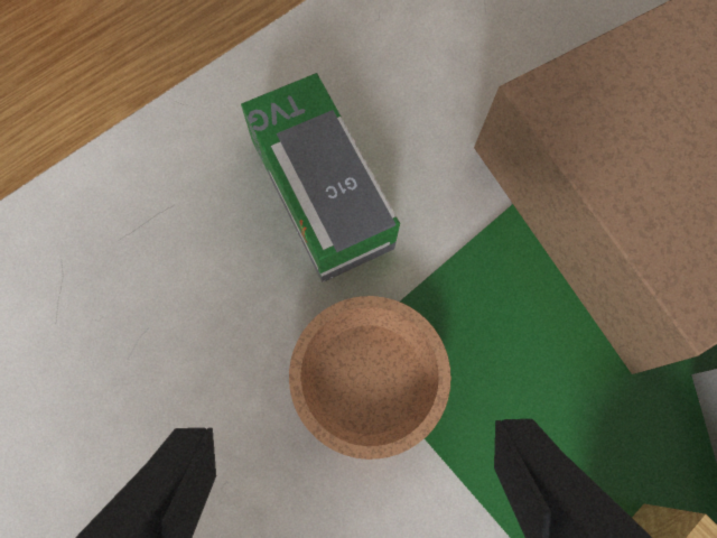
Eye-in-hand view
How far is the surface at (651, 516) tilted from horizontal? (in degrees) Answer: 90
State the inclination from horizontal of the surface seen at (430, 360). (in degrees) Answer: 71
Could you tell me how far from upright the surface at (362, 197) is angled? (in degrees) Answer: 90
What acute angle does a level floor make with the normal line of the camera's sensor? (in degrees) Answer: 73
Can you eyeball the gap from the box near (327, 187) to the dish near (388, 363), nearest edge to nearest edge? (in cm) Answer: 1.5
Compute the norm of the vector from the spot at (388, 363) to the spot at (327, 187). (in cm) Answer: 8.0
